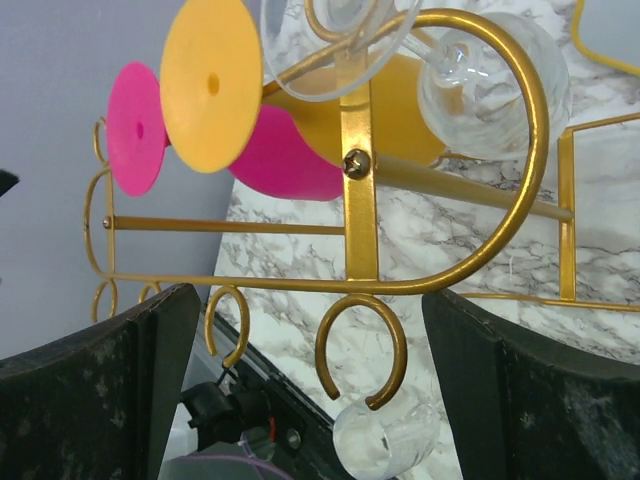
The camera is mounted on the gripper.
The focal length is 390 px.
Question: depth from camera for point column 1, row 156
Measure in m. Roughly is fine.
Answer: 0.55 m

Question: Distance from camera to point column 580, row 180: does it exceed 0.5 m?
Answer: no

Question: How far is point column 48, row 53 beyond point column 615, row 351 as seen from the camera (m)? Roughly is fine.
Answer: 0.21 m

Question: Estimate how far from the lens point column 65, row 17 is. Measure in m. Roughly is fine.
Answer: 0.55 m

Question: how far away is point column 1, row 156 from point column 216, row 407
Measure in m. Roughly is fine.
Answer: 0.48 m

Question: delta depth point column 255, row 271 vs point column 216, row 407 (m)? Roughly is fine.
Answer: 0.13 m

